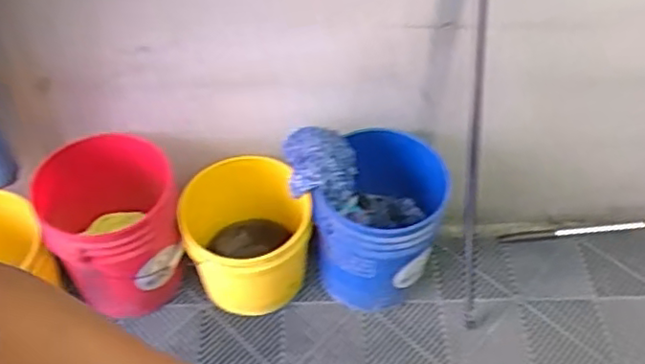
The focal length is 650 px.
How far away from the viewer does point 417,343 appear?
5.371 feet

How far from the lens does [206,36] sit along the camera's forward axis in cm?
143.6

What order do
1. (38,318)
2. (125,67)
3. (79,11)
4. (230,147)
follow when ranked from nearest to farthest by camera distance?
(38,318) → (79,11) → (125,67) → (230,147)

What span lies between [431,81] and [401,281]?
480mm

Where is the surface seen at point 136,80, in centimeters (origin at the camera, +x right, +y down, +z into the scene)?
(-44.1, -23.9, 155.0)

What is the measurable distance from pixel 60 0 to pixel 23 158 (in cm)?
48.2

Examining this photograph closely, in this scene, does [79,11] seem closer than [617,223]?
Yes

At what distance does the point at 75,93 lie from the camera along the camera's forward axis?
5.105 feet

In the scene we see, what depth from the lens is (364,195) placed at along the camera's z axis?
5.666ft

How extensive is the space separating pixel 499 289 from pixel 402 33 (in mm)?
746

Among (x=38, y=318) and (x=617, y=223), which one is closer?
(x=38, y=318)

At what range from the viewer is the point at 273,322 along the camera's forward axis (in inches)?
66.37

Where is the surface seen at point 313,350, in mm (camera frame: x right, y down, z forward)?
(-22, 415, 1616)

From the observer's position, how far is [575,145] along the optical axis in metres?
1.632

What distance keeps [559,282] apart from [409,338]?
43.3cm

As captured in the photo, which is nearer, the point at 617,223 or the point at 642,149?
the point at 642,149

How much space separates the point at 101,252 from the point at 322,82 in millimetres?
643

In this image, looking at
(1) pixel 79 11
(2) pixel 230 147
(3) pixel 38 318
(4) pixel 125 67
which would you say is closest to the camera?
(3) pixel 38 318

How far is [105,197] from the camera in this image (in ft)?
5.593

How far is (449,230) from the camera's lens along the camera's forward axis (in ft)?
6.271

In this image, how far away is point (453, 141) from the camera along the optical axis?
1.591 metres

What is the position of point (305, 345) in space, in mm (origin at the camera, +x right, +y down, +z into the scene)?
(-42, 405, 1623)

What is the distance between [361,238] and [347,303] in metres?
0.293
